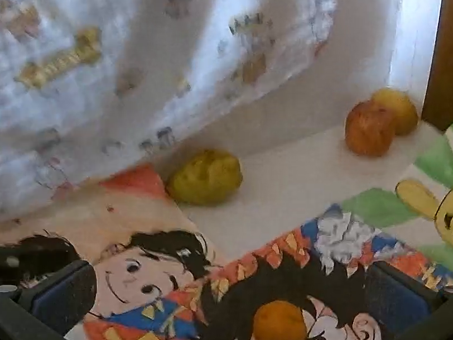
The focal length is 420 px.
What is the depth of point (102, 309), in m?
0.301
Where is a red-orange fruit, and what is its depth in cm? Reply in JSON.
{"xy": [369, 130], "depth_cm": 45.8}
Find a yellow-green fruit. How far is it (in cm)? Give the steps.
Location: (206, 179)
Edge pixels: (181, 204), (233, 155)
Size in pixels = sqrt((233 - 181)^2 + (204 - 155)^2) = 71 px
True size: about 6.8 cm
Depth = focal length * true size / size in pixels = 420 * 6.8 / 71 = 40.2 cm
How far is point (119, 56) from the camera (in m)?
0.315
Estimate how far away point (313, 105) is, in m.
0.503
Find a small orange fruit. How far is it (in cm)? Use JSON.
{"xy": [279, 327], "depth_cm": 26.5}
